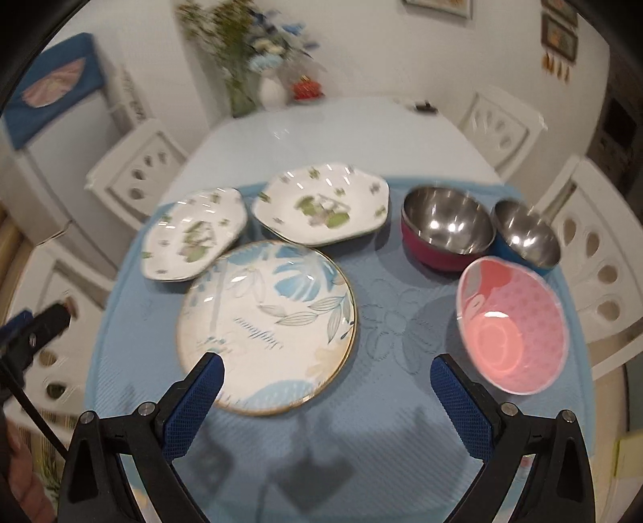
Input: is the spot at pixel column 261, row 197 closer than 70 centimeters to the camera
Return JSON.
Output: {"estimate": true}
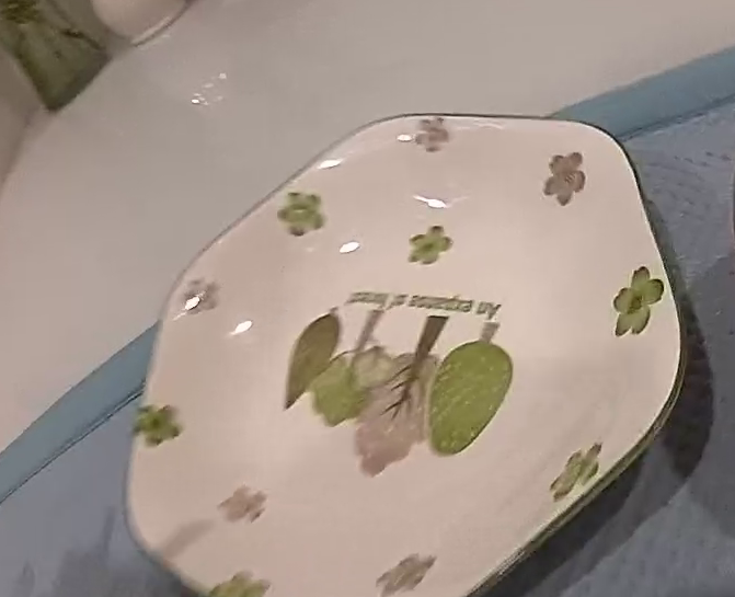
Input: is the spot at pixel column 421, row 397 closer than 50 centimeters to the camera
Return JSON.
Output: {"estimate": true}
